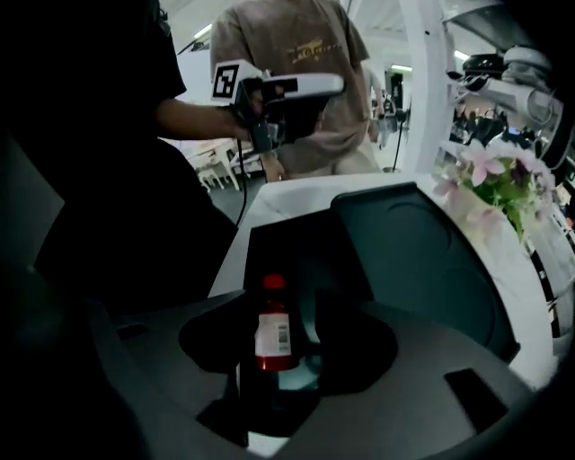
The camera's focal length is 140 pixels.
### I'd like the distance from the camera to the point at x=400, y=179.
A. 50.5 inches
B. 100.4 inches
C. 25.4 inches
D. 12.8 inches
D. 12.8 inches

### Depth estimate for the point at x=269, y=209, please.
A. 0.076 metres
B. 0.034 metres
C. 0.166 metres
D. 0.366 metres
D. 0.366 metres

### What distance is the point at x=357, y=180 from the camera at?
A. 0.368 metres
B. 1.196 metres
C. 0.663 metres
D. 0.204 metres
A. 0.368 metres

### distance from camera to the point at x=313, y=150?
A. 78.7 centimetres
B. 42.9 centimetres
B. 42.9 centimetres

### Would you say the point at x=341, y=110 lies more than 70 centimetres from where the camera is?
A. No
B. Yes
A. No

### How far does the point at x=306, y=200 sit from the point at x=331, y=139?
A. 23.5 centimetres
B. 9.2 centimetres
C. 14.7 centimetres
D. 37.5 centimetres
A. 23.5 centimetres

